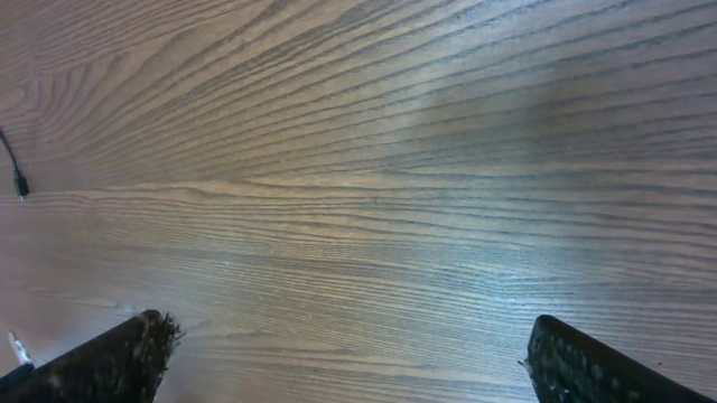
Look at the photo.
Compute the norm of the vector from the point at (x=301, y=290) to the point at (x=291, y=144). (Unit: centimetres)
13.2 cm

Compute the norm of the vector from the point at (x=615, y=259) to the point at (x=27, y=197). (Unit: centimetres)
66.3 cm

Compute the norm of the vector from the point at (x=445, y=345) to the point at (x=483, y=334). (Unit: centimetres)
3.3 cm

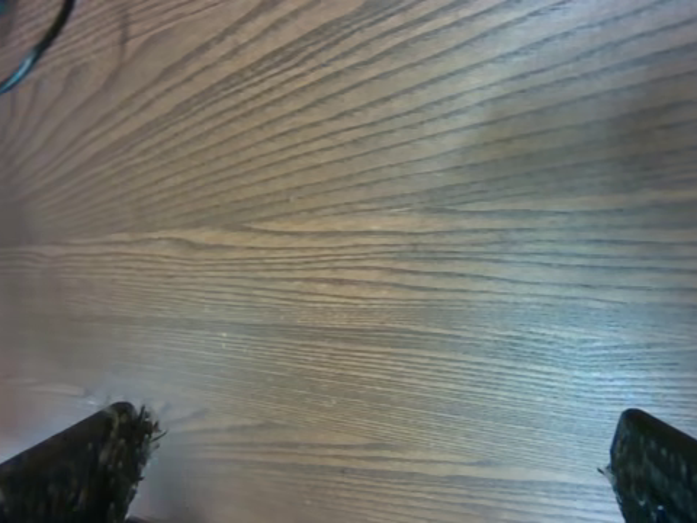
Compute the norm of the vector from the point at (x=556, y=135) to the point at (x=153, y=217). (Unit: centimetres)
27.8 cm

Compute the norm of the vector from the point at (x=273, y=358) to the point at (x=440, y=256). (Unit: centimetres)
16.0 cm

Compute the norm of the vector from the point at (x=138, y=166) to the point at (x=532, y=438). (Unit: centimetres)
30.9 cm

